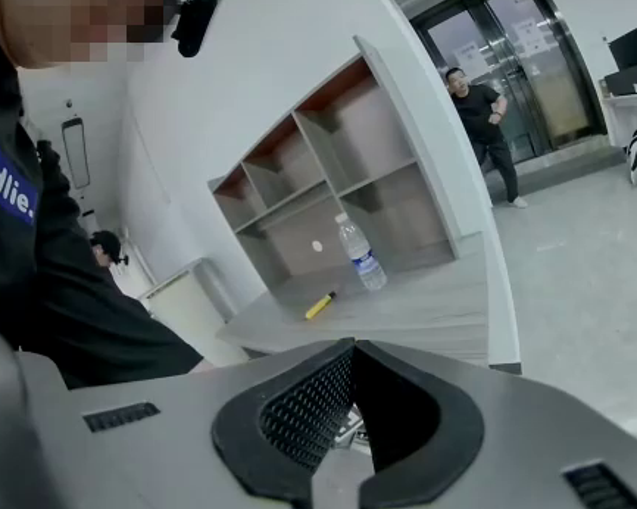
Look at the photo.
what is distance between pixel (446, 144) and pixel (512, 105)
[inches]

Around 121.4 inches

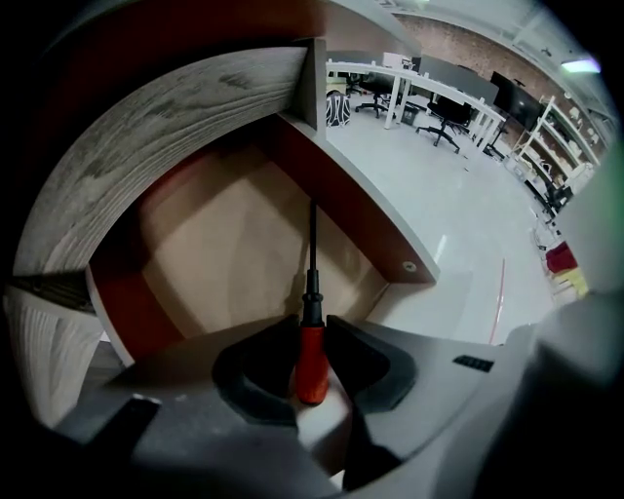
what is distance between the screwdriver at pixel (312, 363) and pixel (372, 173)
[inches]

Around 49.4 inches

